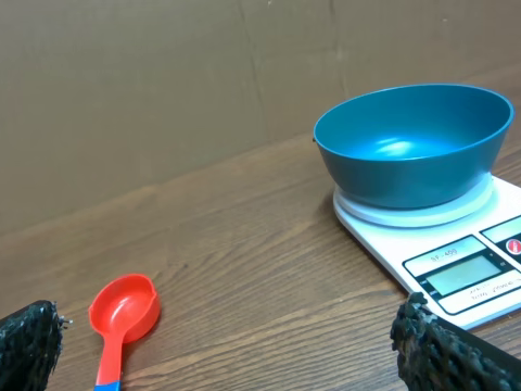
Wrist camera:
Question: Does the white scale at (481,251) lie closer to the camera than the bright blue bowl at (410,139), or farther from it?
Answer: closer

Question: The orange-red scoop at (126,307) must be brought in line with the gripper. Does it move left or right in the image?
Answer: right

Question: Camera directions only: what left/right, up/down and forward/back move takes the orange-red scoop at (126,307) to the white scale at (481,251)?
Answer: 30.1 centimetres to the right / 6.6 centimetres up / 6.9 centimetres back

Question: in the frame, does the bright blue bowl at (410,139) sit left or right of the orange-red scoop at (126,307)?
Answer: right

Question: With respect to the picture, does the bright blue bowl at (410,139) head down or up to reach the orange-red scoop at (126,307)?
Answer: down

